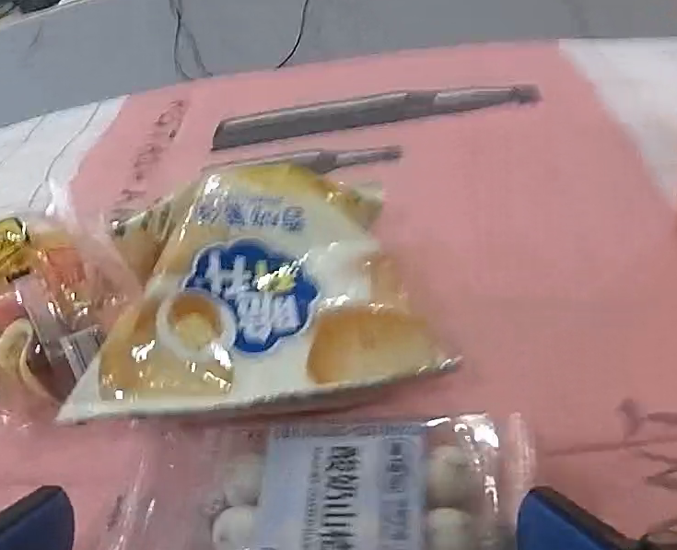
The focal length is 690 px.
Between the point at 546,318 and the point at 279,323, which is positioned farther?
the point at 546,318

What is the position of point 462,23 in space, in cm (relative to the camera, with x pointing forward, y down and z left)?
(134.5, -52.0, -25.9)

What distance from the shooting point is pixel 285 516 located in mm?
153

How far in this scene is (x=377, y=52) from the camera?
1395mm

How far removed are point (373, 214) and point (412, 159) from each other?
0.07 metres

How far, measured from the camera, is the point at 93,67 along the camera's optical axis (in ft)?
4.67

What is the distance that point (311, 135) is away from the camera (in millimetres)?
346

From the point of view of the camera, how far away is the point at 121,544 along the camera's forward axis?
0.17 m

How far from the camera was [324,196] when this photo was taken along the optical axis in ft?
0.73

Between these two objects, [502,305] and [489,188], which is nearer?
[502,305]

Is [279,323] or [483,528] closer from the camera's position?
[483,528]

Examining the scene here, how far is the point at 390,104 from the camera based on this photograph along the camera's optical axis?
35.9cm

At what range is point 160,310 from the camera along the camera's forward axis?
18.5cm

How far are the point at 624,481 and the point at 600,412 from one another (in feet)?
0.08

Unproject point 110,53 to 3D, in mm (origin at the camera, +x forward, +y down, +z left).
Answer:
(1403, -492, 490)

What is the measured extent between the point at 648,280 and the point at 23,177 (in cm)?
34.0
